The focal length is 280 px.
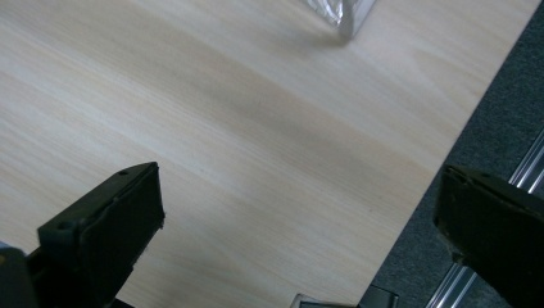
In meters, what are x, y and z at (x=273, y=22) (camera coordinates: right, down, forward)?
(0.002, -0.087, 0.184)

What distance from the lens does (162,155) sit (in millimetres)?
191

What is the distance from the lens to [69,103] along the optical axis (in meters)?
0.19

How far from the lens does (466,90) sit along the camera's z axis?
0.19 meters

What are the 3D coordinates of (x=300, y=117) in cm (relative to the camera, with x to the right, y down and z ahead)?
(2.0, -2.5, 19.0)

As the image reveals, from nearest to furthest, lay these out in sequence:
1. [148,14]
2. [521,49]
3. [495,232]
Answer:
1. [495,232]
2. [148,14]
3. [521,49]

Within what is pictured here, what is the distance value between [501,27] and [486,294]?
1.03 m

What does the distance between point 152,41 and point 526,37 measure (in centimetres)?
107.3

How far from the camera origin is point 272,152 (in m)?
0.19

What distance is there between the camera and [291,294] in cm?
20.1

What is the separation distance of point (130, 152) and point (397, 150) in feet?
0.60

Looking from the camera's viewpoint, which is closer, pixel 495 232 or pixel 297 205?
pixel 495 232

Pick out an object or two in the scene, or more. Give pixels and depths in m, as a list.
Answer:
- bag (345, 16): 0.182 m
- metal rail (518, 173): 0.848 m

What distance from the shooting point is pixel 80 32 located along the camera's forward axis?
0.18 meters

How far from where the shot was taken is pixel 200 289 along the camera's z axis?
0.656 feet

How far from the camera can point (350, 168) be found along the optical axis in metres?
0.19

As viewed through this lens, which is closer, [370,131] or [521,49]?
[370,131]

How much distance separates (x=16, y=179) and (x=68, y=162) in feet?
0.13
